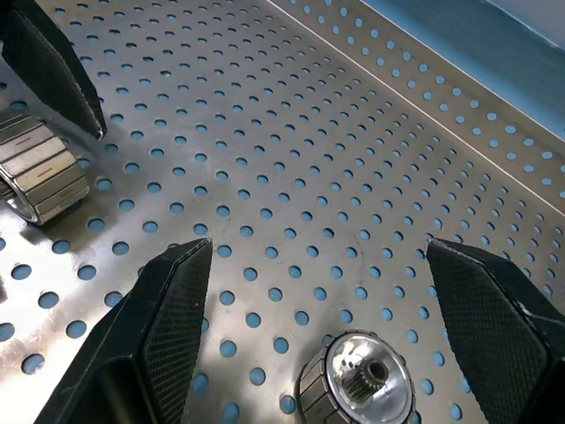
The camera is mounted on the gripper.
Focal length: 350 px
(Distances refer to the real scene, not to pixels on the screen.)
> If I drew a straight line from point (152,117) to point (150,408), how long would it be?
0.155 meters
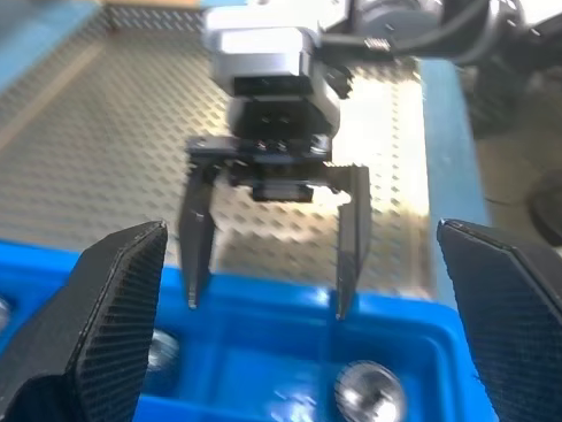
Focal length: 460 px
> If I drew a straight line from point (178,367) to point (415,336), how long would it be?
0.124 meters
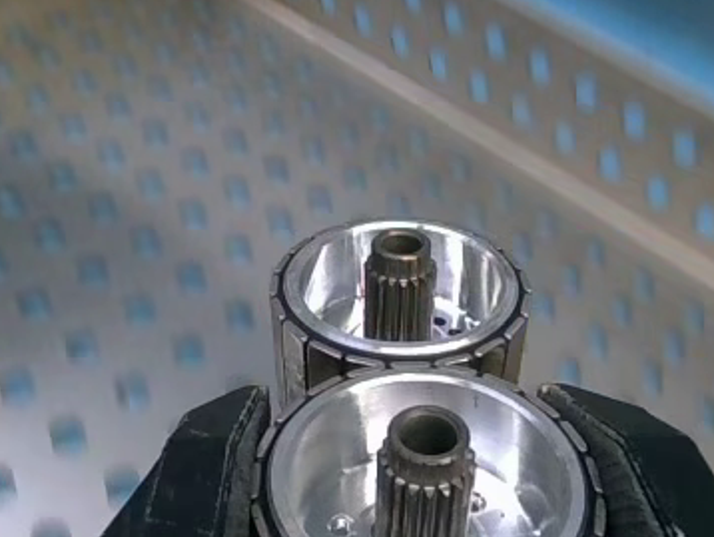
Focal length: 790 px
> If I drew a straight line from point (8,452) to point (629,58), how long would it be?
0.186 meters
